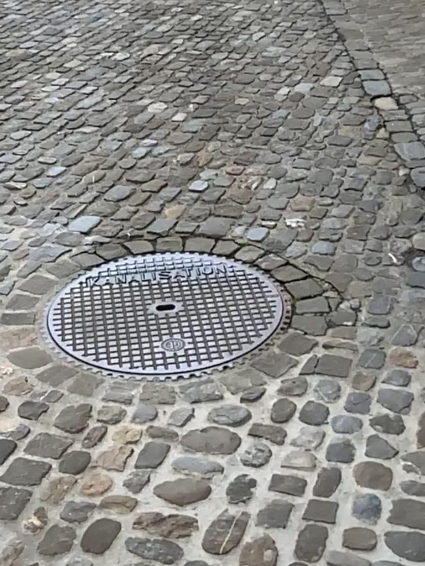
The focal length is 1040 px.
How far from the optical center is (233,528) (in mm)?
2227

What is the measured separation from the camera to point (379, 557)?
7.01ft

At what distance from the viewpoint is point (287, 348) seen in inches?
112

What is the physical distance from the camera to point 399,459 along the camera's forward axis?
241cm

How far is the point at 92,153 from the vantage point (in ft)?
13.6

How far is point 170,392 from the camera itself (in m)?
2.69

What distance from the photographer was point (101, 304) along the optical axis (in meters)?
3.09

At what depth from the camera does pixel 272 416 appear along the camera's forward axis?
2579mm

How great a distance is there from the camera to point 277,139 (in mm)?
4247
